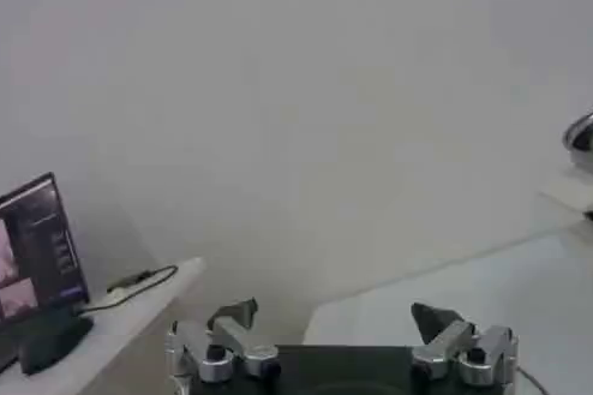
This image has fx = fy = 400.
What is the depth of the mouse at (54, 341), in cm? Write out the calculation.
True size: about 3.7 cm
Endpoints: (49, 330), (62, 356)
Apparent size = sqrt((62 - 49)^2 + (356 - 330)^2) = 29 px
Depth = focal length * true size / apparent size = 400 * 3.7 / 29 = 51.0 cm
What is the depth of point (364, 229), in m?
0.753
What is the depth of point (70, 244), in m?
0.724
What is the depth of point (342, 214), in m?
0.752
